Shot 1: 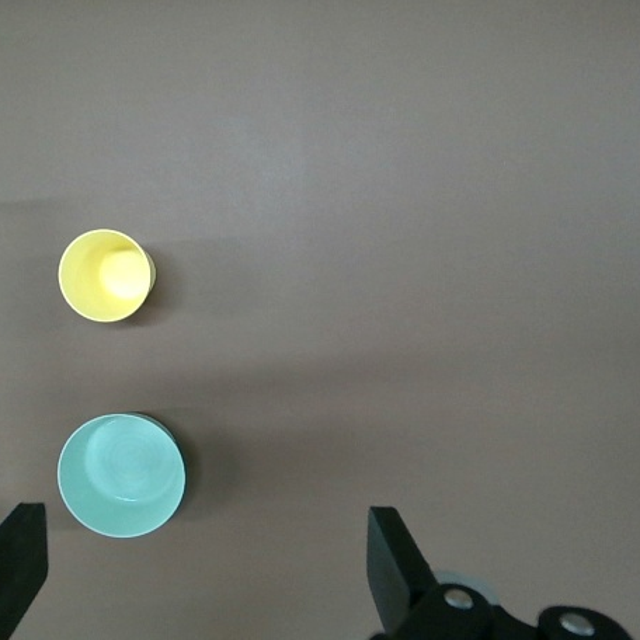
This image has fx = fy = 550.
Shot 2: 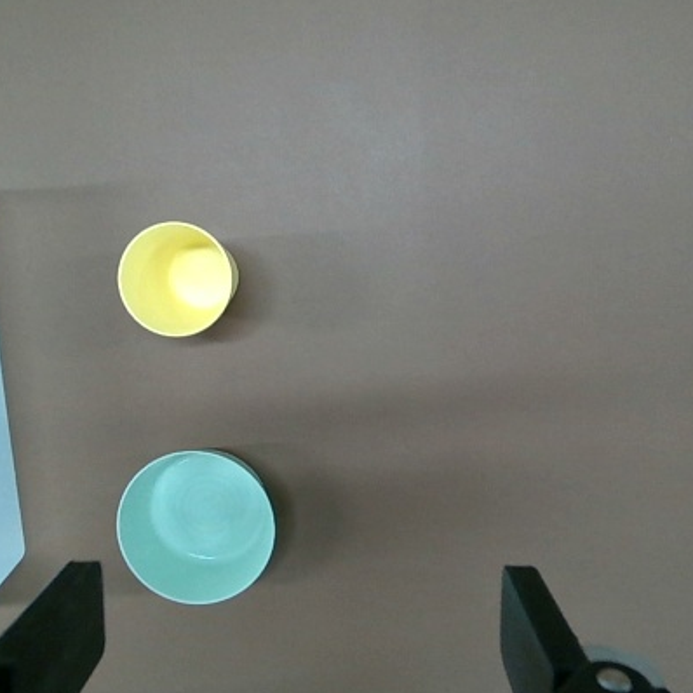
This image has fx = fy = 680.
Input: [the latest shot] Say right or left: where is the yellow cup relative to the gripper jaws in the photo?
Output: left
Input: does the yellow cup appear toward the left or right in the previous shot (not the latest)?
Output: left
